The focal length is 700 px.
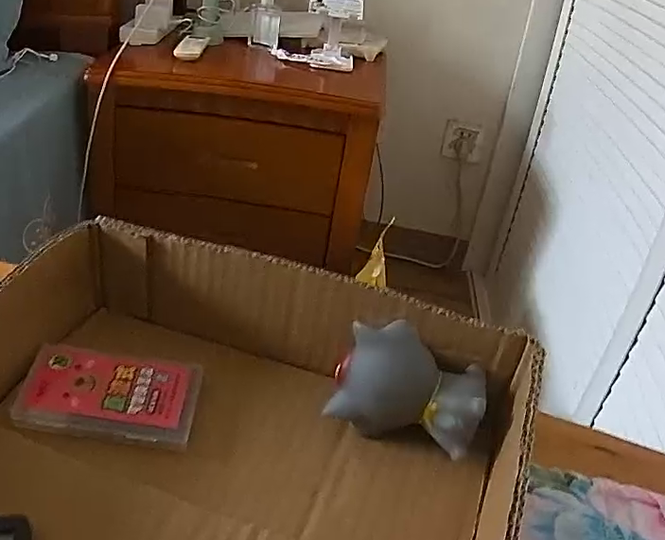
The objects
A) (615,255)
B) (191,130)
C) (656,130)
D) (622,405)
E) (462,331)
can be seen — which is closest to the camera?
(462,331)

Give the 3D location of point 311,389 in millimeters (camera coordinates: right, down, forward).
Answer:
(-11, 63, 369)

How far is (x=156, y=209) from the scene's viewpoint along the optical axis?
119.0cm

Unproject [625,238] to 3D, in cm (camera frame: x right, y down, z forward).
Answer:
(37.6, -5.3, 85.5)

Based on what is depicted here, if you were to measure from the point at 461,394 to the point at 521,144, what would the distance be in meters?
1.226

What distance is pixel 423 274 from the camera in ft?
5.250

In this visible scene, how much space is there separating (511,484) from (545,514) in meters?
0.095

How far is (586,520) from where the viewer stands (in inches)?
13.05

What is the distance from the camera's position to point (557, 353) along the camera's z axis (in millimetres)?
1045

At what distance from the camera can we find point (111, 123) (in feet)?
3.610

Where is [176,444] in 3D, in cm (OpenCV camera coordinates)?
(-7.1, 7.9, 31.0)

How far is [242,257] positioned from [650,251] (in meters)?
0.528

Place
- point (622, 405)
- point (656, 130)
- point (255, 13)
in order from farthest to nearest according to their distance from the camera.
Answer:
point (255, 13)
point (656, 130)
point (622, 405)

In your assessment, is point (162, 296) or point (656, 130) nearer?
point (162, 296)

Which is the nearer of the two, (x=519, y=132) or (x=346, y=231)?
(x=346, y=231)

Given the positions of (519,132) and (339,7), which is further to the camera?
(519,132)

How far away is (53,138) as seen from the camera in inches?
40.11

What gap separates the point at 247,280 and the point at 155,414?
0.087 m

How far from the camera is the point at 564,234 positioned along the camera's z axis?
1.131 metres

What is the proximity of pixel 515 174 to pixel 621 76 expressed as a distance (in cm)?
54.1

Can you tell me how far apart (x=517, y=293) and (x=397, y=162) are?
0.396m

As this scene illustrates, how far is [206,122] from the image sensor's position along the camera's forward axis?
1.092 m

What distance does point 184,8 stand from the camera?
128.0 cm
